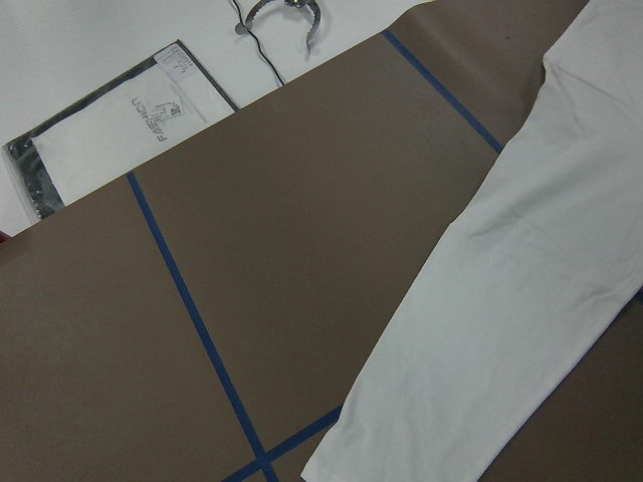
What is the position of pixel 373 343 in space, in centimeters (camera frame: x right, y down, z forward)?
(5.3, 10.4, 48.5)

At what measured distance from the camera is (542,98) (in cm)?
57.4

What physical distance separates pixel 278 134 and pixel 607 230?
39.9 cm

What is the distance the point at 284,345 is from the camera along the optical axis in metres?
0.498

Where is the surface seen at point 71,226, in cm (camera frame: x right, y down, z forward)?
(-32.0, -2.2, 59.8)

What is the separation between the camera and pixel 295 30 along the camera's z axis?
82.4 centimetres

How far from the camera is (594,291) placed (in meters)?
0.473

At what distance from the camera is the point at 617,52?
0.585 meters

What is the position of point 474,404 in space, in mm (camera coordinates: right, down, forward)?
(146, 154, 448)

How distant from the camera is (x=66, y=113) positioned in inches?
31.92

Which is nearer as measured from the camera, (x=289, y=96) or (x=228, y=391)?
(x=228, y=391)

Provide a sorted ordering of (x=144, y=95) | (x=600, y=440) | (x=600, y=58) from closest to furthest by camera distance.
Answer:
(x=600, y=440) → (x=600, y=58) → (x=144, y=95)

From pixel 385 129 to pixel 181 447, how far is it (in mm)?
431

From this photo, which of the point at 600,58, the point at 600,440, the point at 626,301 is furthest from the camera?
the point at 600,58

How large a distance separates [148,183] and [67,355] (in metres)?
0.229

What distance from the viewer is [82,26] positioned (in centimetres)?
90.4

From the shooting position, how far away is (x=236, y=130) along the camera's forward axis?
623 mm

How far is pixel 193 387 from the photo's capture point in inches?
19.44

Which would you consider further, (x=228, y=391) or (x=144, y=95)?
(x=144, y=95)

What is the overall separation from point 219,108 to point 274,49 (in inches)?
5.93

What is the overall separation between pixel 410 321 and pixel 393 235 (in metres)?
0.101

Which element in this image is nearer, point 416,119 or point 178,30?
point 416,119

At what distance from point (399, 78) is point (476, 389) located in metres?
0.399
